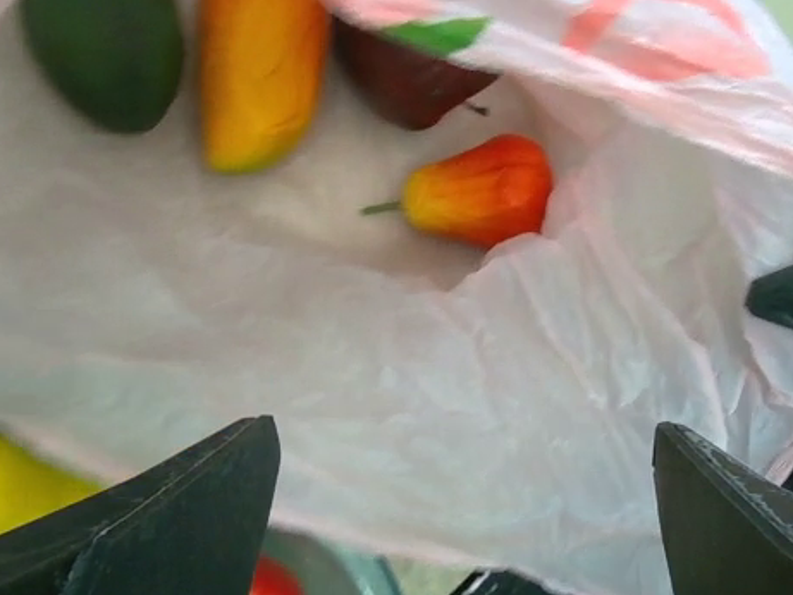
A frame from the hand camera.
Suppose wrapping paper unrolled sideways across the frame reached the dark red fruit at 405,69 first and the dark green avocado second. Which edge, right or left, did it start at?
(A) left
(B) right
B
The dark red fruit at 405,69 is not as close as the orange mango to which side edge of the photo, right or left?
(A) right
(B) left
B
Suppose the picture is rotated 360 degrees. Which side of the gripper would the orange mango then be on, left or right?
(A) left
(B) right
A
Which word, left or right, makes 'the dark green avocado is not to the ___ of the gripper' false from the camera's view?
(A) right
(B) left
B
